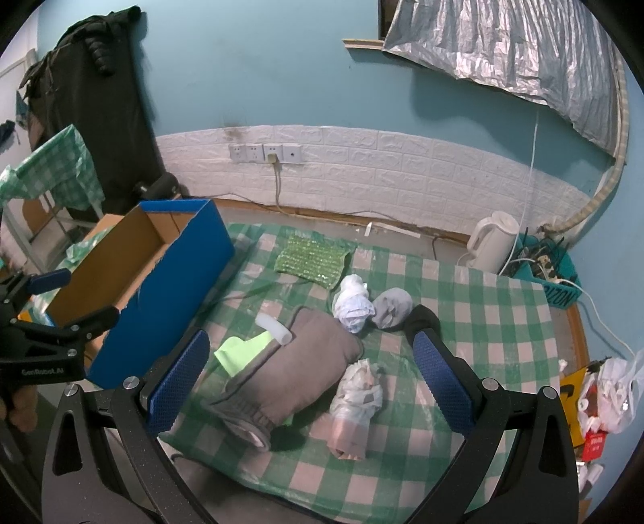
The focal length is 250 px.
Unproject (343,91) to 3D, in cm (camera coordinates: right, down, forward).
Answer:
(10.6, -55.9, 67.9)

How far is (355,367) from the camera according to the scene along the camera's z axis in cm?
26.4

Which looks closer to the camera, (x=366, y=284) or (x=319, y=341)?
(x=319, y=341)

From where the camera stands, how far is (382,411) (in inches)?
10.12

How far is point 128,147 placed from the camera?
2.880 feet

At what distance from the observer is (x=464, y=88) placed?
52.3 cm

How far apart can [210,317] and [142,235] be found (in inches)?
10.63

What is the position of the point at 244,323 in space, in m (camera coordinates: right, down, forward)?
(-0.095, 0.088, 0.340)

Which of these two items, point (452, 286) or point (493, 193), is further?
point (493, 193)

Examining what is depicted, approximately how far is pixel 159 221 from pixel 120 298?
178 mm

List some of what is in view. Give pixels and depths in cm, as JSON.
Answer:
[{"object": "white foam tube", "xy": [273, 329], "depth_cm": 30.5}, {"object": "grey sock ball", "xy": [392, 306], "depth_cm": 30.1}, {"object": "white crumpled wad", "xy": [352, 302], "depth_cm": 31.4}, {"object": "light green cloth", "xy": [241, 350], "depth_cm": 31.0}, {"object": "black sock", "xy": [423, 318], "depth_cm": 29.4}, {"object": "white kettle", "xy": [490, 241], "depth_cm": 68.9}]

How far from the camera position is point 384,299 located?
0.311m

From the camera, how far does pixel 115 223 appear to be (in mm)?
551

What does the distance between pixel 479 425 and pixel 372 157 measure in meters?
0.903

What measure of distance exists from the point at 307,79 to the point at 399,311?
78.2 cm

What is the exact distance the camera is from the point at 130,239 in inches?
16.05

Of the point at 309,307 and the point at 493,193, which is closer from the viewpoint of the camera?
the point at 309,307

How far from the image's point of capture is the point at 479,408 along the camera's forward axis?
55 mm
